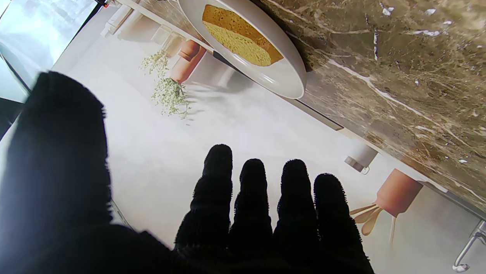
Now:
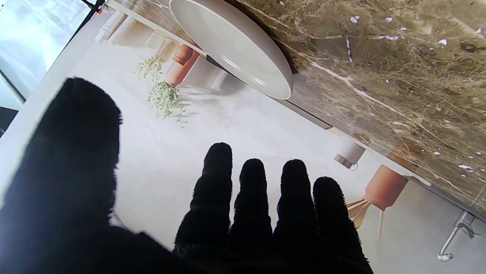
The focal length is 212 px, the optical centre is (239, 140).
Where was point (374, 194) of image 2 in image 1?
[386, 199]
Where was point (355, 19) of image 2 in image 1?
[388, 11]
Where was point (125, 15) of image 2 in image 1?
[132, 9]
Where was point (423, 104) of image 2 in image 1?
[457, 109]
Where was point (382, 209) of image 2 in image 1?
[395, 216]
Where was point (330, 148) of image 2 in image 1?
[340, 150]
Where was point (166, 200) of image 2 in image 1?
[170, 199]
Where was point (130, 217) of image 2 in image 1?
[133, 216]
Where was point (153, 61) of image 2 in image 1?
[158, 57]
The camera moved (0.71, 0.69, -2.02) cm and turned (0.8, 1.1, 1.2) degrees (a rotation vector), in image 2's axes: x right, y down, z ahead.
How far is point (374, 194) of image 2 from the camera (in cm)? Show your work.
Match in image 1: (386, 199)
Lens distortion: small
With the camera's turn undone = (386, 199) rotated by (-0.8, -1.1, -1.2) degrees = (382, 198)
Disparity in x = 382 - 374 = 8 px, too small to triangulate
Estimated depth ≈ 55.8 cm
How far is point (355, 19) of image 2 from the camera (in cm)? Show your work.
Match in image 1: (388, 11)
Lens distortion: small
With the camera's turn undone = (388, 11) rotated by (-0.8, -1.1, -1.2) degrees = (378, 14)
Disparity in x = 378 - 355 = 23 px
Pixels from centre = 378 - 239 = 139 px
Depth = (focal length * move right - pixels from centre * move ahead) / disparity = (212 * 0.71 - 139 * (-2.02)) / 23 = (150.52 - (-280.78)) / 23 = 431.3 / 23 = 18.8 cm
